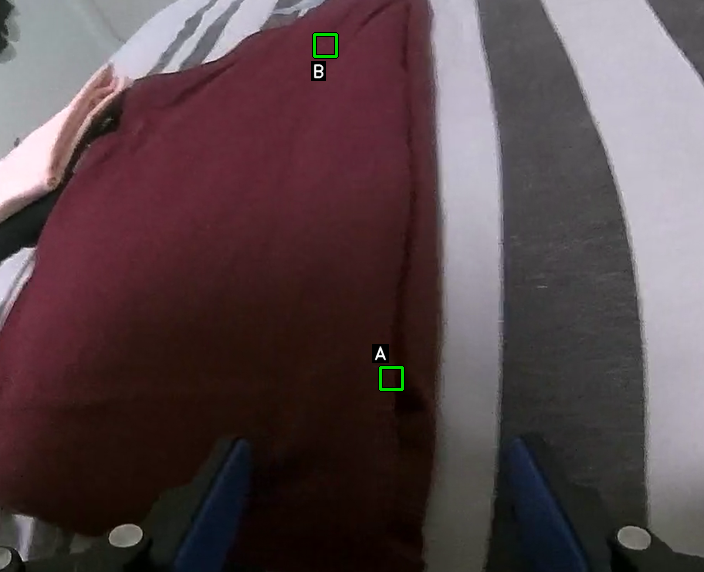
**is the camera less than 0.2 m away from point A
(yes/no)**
yes

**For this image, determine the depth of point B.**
0.267 m or so.

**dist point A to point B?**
Close to 0.226 m.

